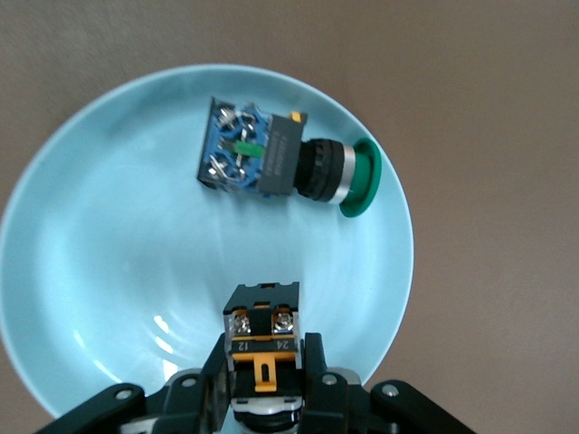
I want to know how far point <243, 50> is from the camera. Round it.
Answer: 17 cm
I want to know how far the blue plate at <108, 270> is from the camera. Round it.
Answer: 16 cm
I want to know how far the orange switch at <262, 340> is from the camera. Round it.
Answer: 13 cm
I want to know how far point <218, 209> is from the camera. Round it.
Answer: 17 cm
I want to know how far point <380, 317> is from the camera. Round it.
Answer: 20 cm
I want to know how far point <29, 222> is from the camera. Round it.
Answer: 14 cm
